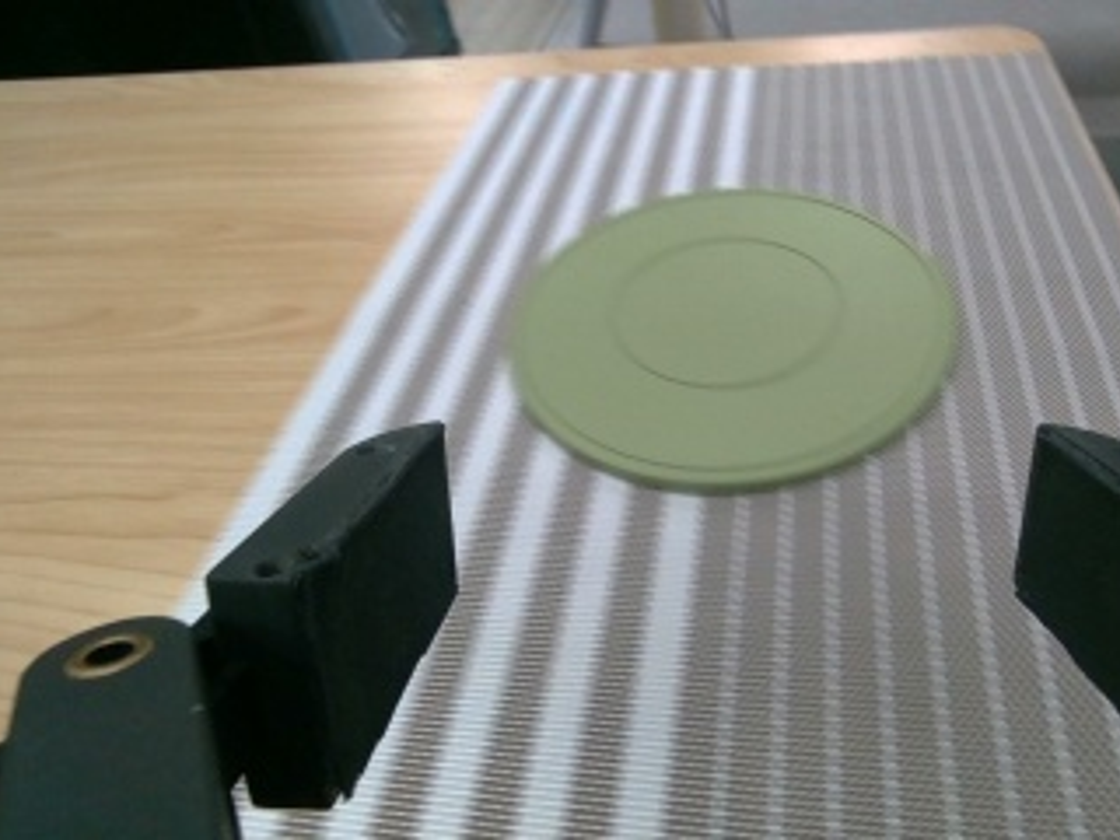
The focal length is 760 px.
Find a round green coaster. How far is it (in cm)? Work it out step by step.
Position in the image: (733, 337)
Edge pixels: (512, 339), (953, 339)
Size in pixels = 953 - 512 = 441 px
Real size ≈ 15.6 cm
Depth = focal length · real size / size in pixels = 760 · 15.6 / 441 = 26.9 cm
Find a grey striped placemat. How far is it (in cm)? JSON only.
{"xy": [761, 663], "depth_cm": 19.3}
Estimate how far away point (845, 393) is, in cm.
24.6
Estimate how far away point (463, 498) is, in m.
0.239
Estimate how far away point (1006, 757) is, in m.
0.171
